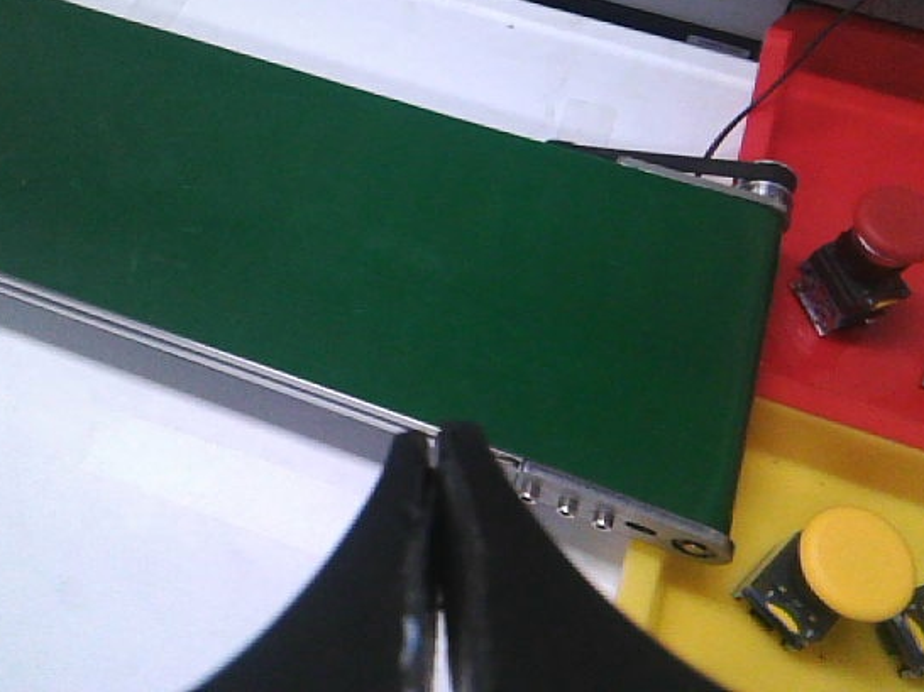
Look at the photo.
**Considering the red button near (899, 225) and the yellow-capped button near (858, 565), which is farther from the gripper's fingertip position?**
the red button

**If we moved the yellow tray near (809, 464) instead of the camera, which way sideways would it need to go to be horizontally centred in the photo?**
left

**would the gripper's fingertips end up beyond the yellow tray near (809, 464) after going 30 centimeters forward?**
yes

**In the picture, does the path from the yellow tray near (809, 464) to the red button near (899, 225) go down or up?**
up

